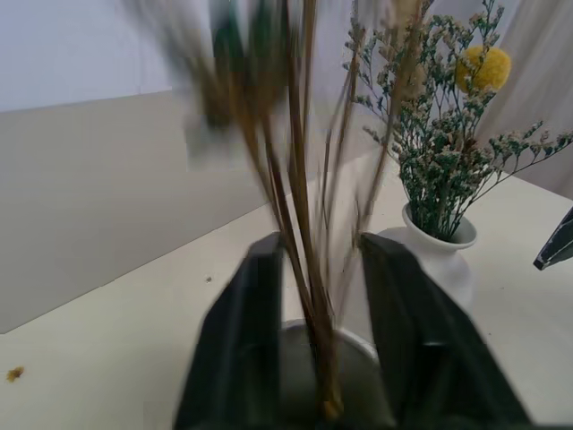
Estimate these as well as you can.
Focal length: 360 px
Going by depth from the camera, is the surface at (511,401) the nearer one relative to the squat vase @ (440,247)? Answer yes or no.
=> yes
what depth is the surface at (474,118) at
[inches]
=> 7.0 in
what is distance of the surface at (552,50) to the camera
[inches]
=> 40.2 in
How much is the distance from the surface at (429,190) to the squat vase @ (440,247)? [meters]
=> 0.040 m
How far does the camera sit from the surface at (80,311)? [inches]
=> 11.3 in
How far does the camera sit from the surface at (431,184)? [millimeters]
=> 195 mm
